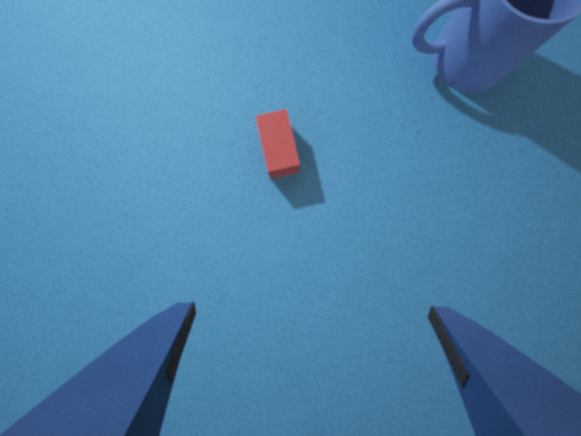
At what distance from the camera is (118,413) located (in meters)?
0.082

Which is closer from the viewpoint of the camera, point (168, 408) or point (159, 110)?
point (168, 408)

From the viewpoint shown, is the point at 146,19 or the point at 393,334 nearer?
the point at 393,334

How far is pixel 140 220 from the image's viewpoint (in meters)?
0.303

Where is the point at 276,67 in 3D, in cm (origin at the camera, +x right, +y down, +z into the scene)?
(-1.4, -15.0, 31.8)

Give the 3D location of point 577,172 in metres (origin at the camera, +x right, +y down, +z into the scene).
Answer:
(0.273, -0.044, 0.304)

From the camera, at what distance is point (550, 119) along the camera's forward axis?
0.310 metres

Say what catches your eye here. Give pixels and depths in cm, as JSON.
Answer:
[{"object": "mug", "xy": [489, 38], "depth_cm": 24.6}, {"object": "block", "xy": [278, 143], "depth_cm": 28.0}]

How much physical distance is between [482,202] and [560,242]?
0.258 feet

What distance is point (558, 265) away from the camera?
29.5cm

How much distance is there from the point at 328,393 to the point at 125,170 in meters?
0.281

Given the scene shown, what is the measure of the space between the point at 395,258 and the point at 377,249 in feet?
0.061

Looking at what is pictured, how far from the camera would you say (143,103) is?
1.036ft

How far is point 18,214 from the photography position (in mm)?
305

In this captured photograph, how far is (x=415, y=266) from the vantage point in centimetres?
29.6

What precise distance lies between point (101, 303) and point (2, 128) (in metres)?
0.200

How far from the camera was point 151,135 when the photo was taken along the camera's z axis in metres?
0.312
